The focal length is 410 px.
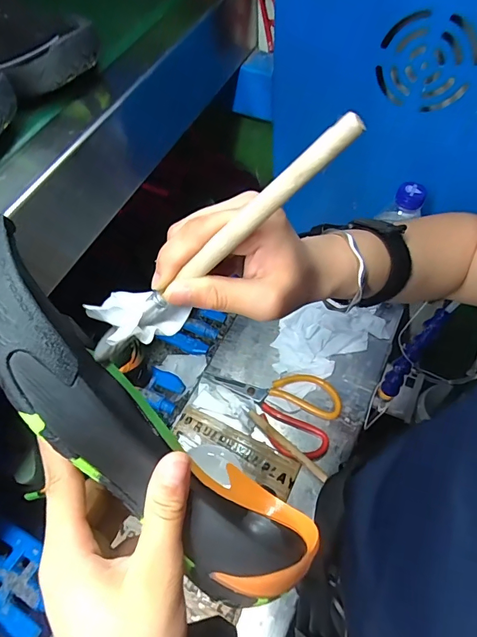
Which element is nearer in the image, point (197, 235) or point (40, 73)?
point (197, 235)

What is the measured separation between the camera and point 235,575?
192 mm

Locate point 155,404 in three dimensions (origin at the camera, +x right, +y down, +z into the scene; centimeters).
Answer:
(-12.7, 13.2, 62.3)

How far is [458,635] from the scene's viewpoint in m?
0.171

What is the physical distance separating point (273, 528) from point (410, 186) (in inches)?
15.62

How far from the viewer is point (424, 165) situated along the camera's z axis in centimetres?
49.3

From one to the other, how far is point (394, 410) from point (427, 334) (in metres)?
0.176

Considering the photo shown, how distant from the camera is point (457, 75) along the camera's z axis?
1.276ft

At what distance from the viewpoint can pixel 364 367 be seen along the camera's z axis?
1.994 feet

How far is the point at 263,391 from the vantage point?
1.909ft

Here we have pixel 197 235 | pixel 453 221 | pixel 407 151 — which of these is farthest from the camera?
pixel 407 151

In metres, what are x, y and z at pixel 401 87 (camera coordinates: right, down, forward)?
(0.168, -0.239, 0.420)

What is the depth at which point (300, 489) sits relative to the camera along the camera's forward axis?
52.7 cm

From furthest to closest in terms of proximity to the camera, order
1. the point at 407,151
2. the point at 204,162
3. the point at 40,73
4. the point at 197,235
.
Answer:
the point at 204,162 > the point at 407,151 > the point at 40,73 > the point at 197,235

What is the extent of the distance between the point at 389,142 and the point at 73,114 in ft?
1.133

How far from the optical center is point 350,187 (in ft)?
1.792

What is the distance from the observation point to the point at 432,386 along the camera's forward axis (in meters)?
0.639

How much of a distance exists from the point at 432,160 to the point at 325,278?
1.087 ft

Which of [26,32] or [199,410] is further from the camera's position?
[199,410]

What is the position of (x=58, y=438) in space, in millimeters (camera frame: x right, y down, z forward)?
(-73, 49, 165)

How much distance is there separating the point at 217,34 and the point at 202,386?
451mm

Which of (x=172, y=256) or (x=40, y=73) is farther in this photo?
(x=40, y=73)

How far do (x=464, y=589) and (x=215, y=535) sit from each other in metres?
0.113
